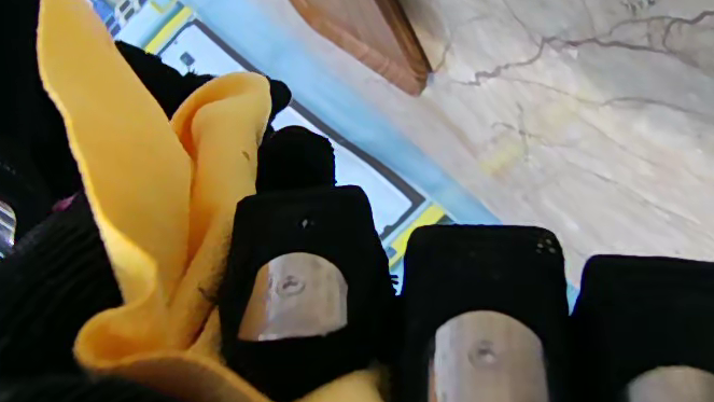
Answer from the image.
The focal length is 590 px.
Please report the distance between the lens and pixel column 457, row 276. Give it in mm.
71 millimeters
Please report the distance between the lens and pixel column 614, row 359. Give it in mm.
62 millimeters
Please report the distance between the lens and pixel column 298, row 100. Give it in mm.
711 millimeters
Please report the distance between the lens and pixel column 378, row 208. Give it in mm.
585 millimeters
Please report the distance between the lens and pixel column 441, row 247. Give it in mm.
74 millimeters
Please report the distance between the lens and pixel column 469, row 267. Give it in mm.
71 millimeters
